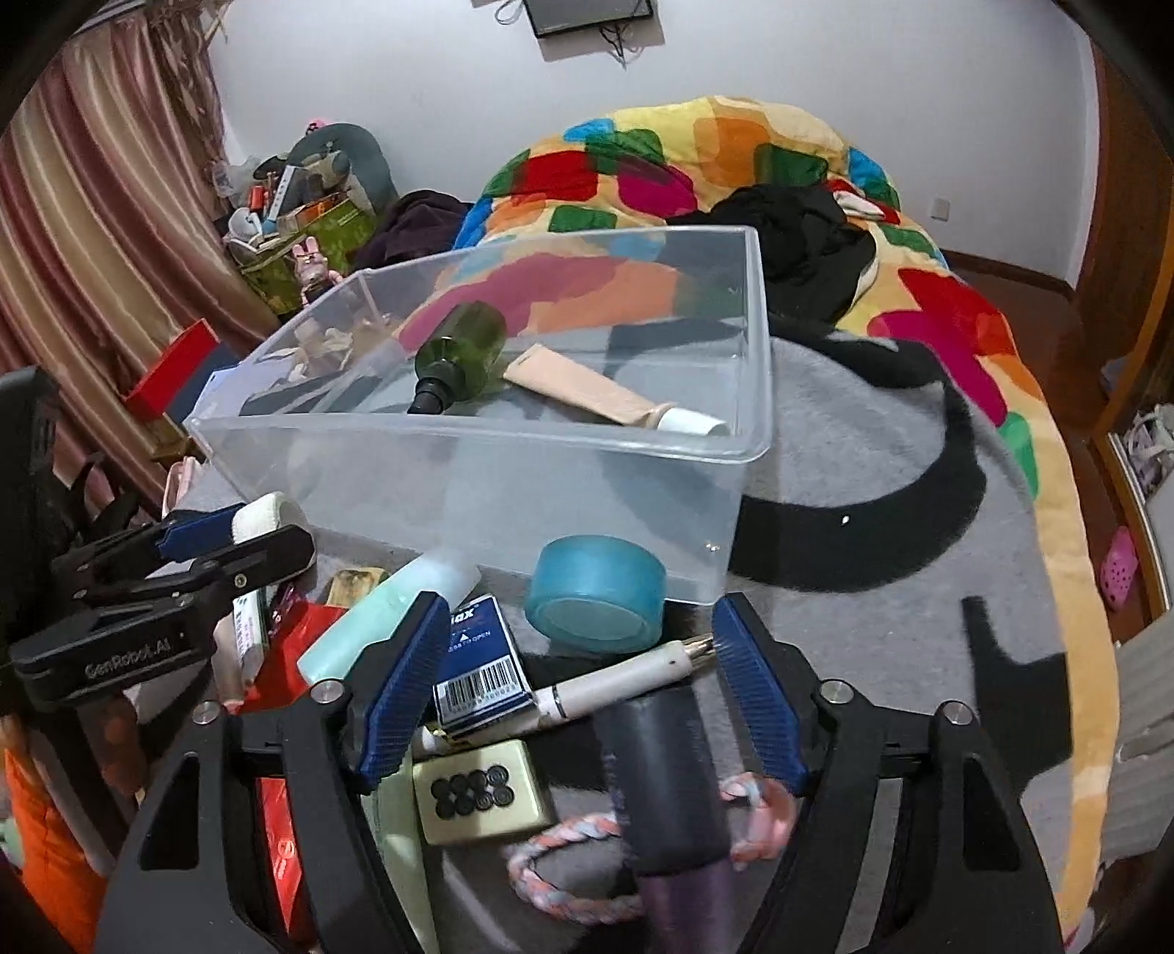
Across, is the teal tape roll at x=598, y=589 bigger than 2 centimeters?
yep

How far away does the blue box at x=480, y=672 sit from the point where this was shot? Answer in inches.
4.8 inches

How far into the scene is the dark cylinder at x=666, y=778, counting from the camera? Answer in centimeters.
8.2 centimeters

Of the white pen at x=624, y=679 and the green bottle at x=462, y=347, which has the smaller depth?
the white pen

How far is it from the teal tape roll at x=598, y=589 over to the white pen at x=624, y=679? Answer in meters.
0.030 meters

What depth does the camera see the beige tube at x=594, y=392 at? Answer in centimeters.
21.0 centimeters

